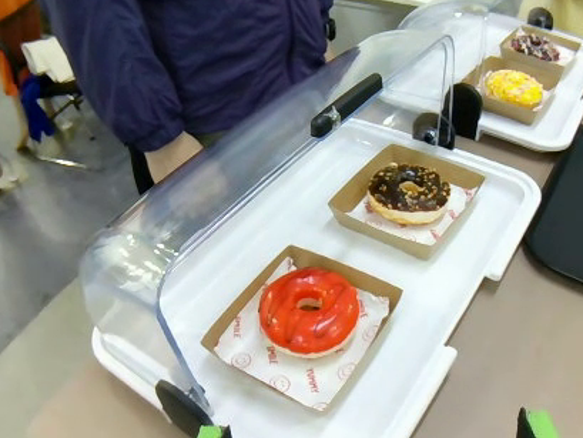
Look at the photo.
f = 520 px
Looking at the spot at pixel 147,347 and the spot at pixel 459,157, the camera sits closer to the spot at pixel 147,347.
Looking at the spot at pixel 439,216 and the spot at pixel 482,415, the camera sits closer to the spot at pixel 482,415.
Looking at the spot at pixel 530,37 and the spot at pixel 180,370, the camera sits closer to the spot at pixel 180,370.
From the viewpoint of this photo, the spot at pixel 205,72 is 0.70 m away.
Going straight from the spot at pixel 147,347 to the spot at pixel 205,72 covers 0.45 m.
